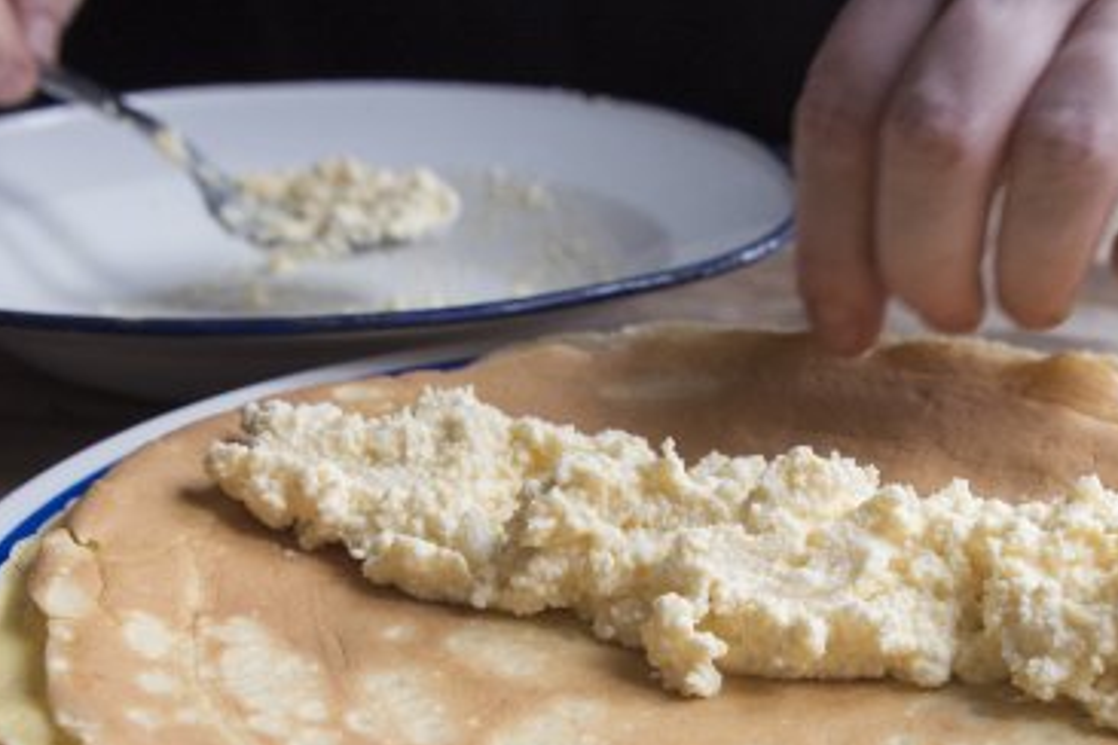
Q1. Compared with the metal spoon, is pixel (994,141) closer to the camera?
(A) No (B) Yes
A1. B

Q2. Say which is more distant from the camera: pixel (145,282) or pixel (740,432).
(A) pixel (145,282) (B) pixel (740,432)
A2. A

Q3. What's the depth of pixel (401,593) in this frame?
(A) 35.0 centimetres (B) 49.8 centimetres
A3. B

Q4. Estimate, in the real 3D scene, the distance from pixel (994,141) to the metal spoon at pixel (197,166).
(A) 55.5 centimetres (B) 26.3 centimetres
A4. B

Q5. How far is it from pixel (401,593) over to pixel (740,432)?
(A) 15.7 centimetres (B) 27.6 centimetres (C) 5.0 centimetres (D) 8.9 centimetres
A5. D

